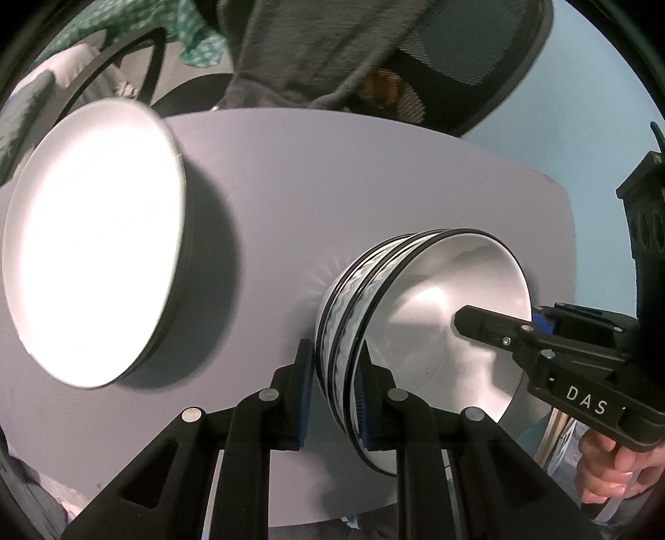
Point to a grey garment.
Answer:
(298, 55)

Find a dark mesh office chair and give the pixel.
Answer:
[453, 62]

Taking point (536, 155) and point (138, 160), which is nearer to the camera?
point (138, 160)

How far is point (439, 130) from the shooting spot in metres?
0.246

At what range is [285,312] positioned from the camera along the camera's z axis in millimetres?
155

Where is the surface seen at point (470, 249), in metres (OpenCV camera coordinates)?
(0.065, -0.015, 0.109)

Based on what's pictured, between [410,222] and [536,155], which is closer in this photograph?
[410,222]

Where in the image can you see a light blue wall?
(582, 137)

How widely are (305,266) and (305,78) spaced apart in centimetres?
30.7

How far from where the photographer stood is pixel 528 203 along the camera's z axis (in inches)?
8.47

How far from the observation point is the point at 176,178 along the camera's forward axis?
0.330 ft

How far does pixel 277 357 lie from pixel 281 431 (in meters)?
0.093

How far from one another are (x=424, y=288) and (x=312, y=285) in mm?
68

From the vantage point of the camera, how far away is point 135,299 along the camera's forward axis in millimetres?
115

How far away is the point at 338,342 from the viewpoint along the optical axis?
9.3 cm

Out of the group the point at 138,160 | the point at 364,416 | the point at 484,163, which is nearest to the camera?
the point at 364,416

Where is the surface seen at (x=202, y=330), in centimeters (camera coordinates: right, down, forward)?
(-8.0, 3.0, 14.1)

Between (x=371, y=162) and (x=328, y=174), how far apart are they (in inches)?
1.35

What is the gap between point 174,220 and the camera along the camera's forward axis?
109 millimetres

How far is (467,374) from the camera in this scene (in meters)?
0.131

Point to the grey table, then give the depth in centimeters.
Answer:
[332,186], 15.9 centimeters
